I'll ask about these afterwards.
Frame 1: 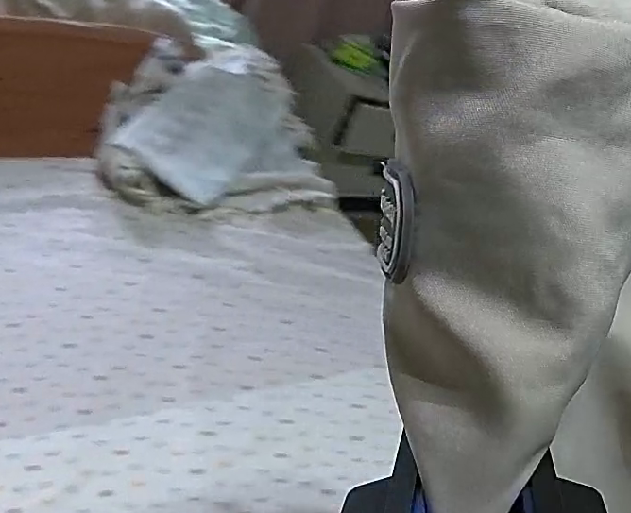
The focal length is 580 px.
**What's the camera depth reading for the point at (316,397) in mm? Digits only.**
583

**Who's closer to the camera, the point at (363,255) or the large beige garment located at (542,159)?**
large beige garment located at (542,159)

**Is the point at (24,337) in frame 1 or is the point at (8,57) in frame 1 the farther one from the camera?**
point at (8,57) in frame 1

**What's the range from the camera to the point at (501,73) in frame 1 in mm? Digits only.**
78

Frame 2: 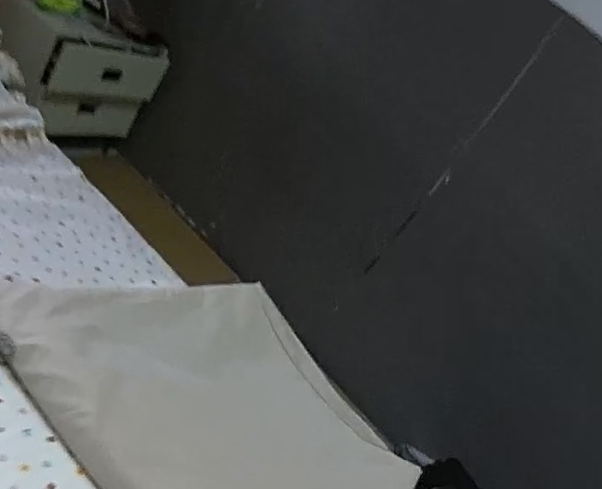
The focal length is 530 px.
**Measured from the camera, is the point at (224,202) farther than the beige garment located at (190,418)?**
Yes

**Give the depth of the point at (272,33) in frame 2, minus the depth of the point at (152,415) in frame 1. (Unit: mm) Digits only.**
889

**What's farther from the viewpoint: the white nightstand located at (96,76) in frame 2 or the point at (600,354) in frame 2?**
white nightstand located at (96,76) in frame 2

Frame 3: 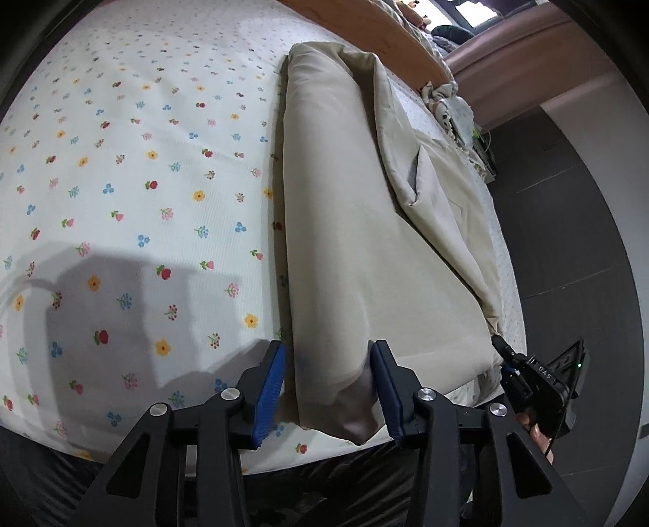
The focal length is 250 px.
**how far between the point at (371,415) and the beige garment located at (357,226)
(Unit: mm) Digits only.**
96

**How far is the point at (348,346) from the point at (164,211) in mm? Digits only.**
113

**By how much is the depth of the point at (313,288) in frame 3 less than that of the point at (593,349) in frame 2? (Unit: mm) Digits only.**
964

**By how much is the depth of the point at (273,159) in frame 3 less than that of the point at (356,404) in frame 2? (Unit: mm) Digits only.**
1221

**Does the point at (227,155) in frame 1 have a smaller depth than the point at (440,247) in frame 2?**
Yes

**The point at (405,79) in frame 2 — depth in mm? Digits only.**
1237

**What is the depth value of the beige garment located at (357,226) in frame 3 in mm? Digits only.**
130

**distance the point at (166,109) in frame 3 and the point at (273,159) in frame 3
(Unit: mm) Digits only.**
92

